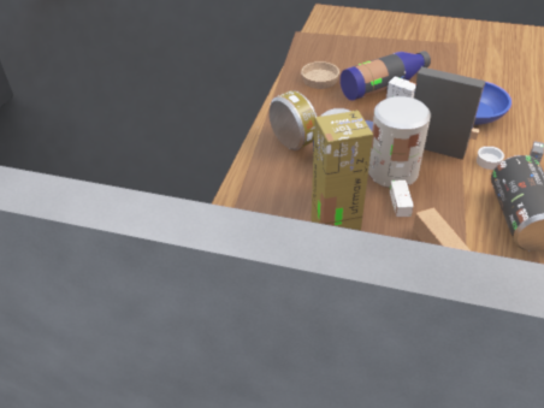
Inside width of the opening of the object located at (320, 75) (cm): 6.3 cm
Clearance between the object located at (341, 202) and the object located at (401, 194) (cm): 6.2 cm
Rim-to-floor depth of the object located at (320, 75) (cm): 1.3 cm
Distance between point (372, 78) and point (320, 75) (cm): 11.7 cm
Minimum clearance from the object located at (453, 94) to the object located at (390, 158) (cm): 3.8 cm
